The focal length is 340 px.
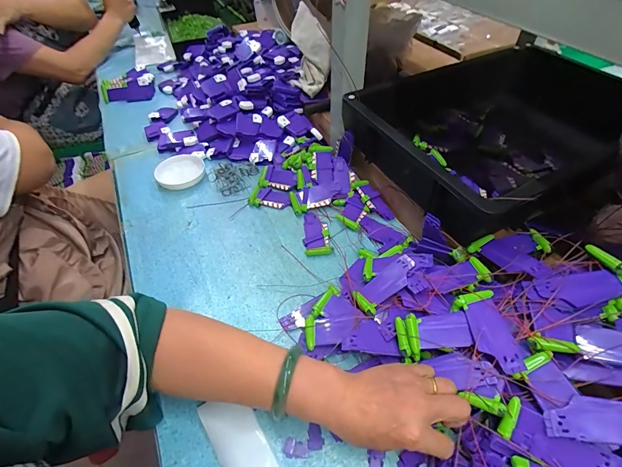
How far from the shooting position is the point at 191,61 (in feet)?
3.29

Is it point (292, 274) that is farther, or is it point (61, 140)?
point (61, 140)

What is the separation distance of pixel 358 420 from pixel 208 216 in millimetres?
418

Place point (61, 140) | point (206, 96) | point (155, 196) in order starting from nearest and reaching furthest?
point (155, 196) < point (206, 96) < point (61, 140)

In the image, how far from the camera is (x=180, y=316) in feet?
1.16

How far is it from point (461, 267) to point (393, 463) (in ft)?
0.76

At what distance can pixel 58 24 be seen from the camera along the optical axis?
106.4 cm

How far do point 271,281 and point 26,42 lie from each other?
40.16 inches

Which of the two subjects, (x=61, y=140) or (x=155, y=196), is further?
(x=61, y=140)

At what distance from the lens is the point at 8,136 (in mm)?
590

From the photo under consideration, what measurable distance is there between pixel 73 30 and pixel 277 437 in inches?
53.26

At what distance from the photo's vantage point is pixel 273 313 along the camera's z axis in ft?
1.51

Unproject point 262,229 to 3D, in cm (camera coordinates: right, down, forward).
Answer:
(-8.2, -0.6, 56.9)

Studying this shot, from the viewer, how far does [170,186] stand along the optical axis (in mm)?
649

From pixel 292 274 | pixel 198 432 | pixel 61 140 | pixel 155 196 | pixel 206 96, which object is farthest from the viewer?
pixel 61 140

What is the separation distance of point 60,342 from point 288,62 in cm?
77.8

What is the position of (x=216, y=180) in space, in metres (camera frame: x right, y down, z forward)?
(-0.177, -0.099, 0.640)

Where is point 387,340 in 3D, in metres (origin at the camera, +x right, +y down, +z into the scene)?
(0.089, 0.124, 0.389)

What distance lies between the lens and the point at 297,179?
0.60m

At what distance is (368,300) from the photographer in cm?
42.3

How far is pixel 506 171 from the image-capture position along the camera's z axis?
1.757 feet

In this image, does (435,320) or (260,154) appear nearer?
(435,320)

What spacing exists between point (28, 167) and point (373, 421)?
78.1 centimetres
